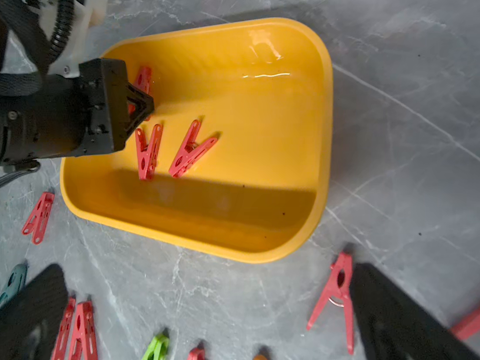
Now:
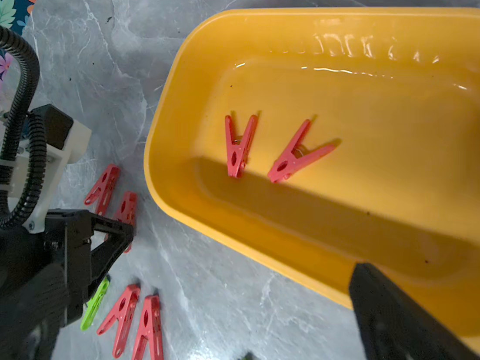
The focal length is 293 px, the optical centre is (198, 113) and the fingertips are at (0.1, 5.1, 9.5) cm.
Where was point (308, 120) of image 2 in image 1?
[197, 120]
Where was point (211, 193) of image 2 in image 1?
[128, 198]
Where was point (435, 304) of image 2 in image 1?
[290, 241]
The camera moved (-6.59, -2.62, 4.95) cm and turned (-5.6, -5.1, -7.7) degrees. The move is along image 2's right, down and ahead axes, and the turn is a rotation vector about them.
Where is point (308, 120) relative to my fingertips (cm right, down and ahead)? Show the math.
In image 1: (197, 120)
Lens distortion: small
Without the rotation = (197, 120) rotated by (5.6, 5.1, 7.7) degrees = (224, 93)
Disparity in x = 224 - 308 = -84 px
Pixels from centre = 224 - 198 = 26 px
Depth = (focal length · move right - pixels from centre · move ahead) / disparity = (293 · (-6.59) - 26 · 4.95) / (-84) = (-1930.87 - 128.7) / (-84) = -2059.57 / (-84) = 24.5 cm
Right of the camera = (x - centre x) · depth / focal length = (308 - 198) · 24.5 / 293 = 9.2 cm
Down from the camera = (y - centre y) · depth / focal length = (120 - 113) · 24.5 / 293 = 0.6 cm
From the fingertips = (right, down, depth) - fingertips = (9.2, 0.6, 24.5) - (0.1, 5.1, 9.5) = (9.1, -4.5, 15.0) cm
If I closed now, would that point be between the fingertips? no
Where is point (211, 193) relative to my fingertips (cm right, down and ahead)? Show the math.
In image 1: (128, 198)
Lens distortion: small
Without the rotation = (128, 198) rotated by (5.6, 5.1, 7.7) degrees = (148, 159)
Disparity in x = 148 - 211 = -63 px
Pixels from centre = 148 - 198 = -50 px
Depth = (focal length · move right - pixels from centre · move ahead) / disparity = (293 · (-6.59) - (-50) · 4.95) / (-63) = (-1930.87 - (-247.5)) / (-63) = -1683.37 / (-63) = 26.7 cm
Right of the camera ≈ 1.2 cm
Down from the camera ≈ 6.8 cm
From the fingertips = (right, down, depth) - fingertips = (1.2, 6.8, 26.7) - (0.1, 5.1, 9.5) = (1.1, 1.7, 17.2) cm
If I closed now, would that point be between the fingertips? no
